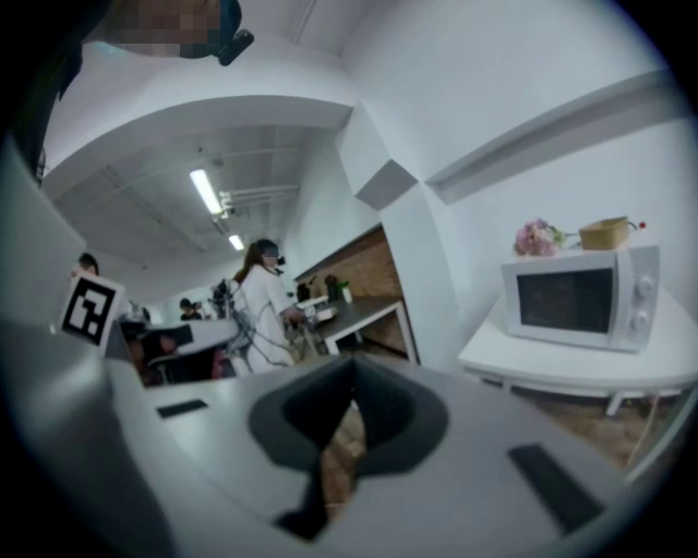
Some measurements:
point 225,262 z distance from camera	16.2 feet
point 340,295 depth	8.8 feet
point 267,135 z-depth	5.5 feet
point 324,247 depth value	7.8 feet
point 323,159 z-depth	5.6 feet
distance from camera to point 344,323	4.3 feet
